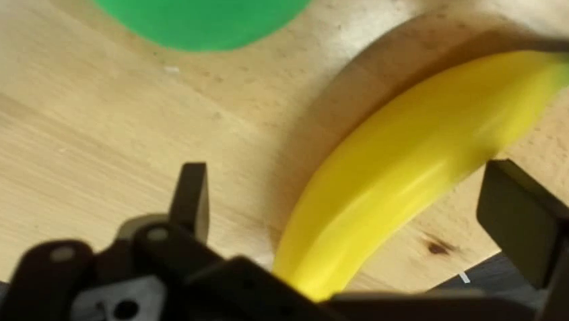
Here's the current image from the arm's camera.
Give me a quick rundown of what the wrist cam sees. A yellow banana lies on a light wooden surface, with part of a rounded green object at the top edge. Black gripper parts show along the bottom and right, and a dark area is visible past the edge of the wood.
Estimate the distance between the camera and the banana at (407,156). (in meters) The camera is 0.151 meters from the banana at (407,156).
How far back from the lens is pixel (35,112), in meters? Estimated at 0.185 meters.
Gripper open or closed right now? The gripper is open, with its jaws spread apart.
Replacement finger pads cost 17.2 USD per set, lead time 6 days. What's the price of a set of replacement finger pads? A set of replacement finger pads costs 17.2 USD.
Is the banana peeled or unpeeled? The banana is unpeeled.
